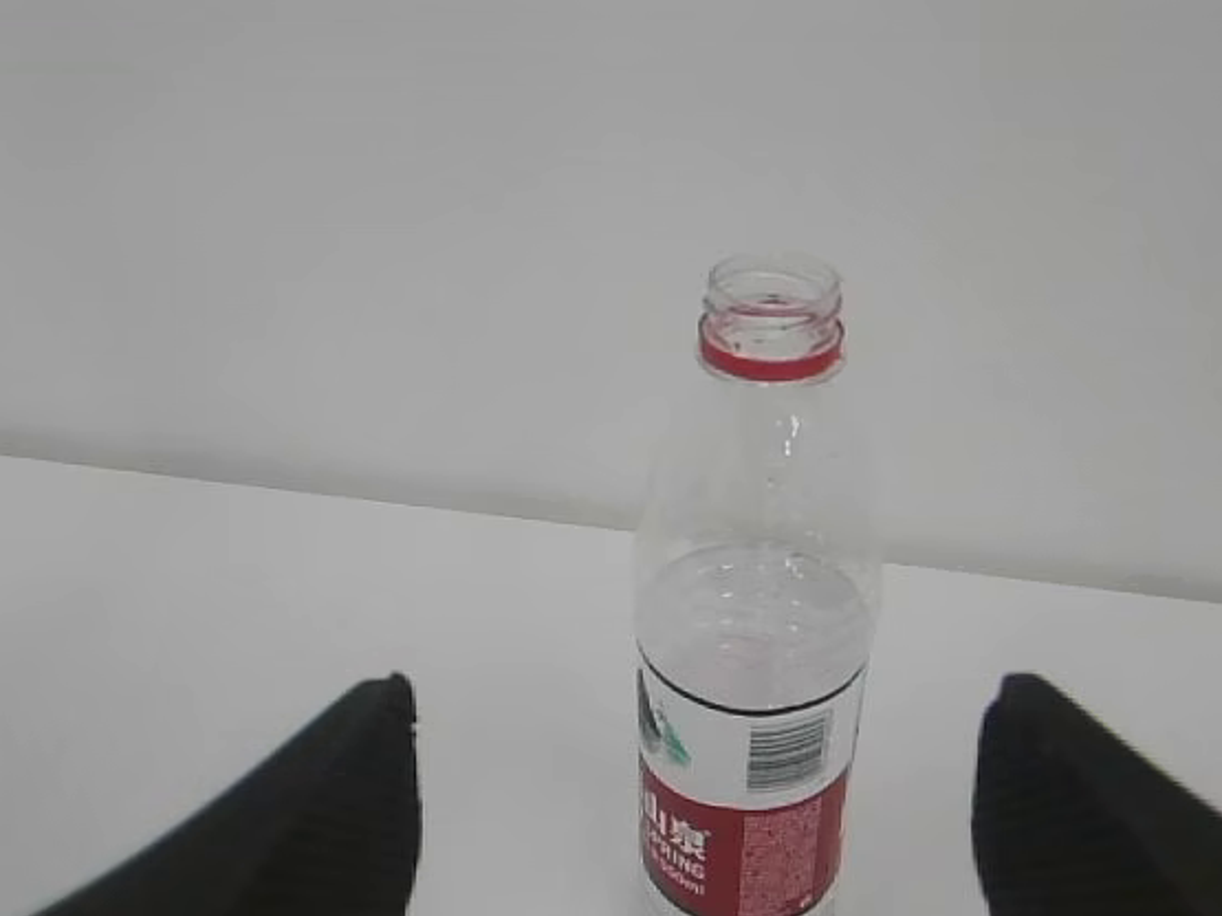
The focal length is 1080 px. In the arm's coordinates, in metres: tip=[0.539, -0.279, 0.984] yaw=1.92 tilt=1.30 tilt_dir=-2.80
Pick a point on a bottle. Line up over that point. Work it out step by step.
Bottle: at (754, 540)
Where the gripper would land: below the picture
Offset right in the picture ≈ 0.019 m
Offset up in the picture ≈ 0.106 m
Picture right, in the arm's axes = (cos(yaw), sin(yaw)) = (cos(1.92), sin(1.92)) = (-0.342, 0.940)
Picture up, in the arm's axes = (-sin(yaw), cos(yaw)) = (-0.940, -0.342)
Move = offset right × picture right + offset up × picture up = 0.019 × (-0.342, 0.940) + 0.106 × (-0.940, -0.342) = (-0.106, -0.018) m
Target = tip + move = (0.539, -0.279) + (-0.106, -0.018) = (0.433, -0.297) m
Distance to move = √((-0.106)² + (-0.018)²) = 0.108 m
Lined up before the move (within 0.02 m)? 0.108 ≥ 0.02, so no
